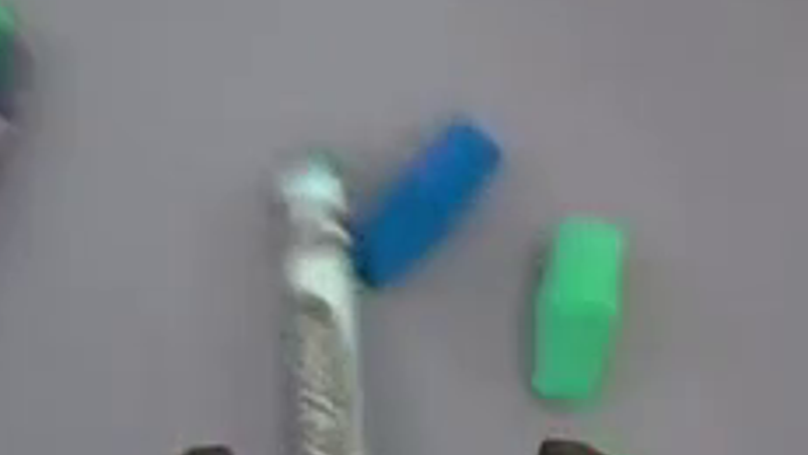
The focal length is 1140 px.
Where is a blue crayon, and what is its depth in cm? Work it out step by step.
Pixel: (424, 204)
Endpoints: (360, 272), (488, 133)
Span in the image = √((488 − 360)² + (272 − 133)²) = 189 px
True span ≈ 2.6 cm
Distance from the camera = focal length × true span ÷ span in the image = 1140 × 2.6 ÷ 189 = 15.7 cm
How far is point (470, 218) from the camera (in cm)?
16.2
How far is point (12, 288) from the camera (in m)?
0.154
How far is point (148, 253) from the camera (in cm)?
15.6
